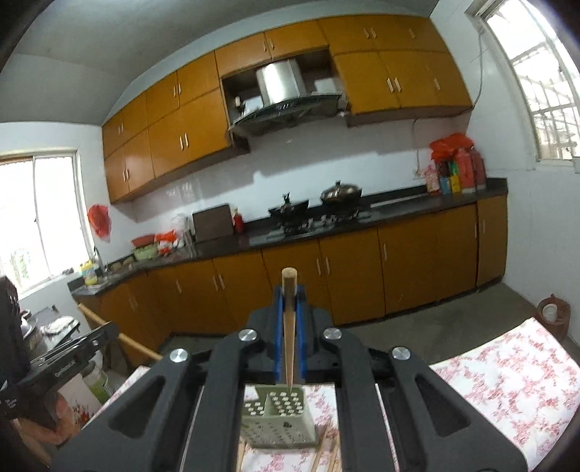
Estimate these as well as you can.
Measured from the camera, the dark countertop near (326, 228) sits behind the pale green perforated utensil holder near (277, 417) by 118 centimeters.
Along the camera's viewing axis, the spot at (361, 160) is 175 centimeters out.
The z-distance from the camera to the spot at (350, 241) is 136 centimeters.
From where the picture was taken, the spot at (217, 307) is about 163 centimeters away.
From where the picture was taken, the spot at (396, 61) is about 117 centimeters away.
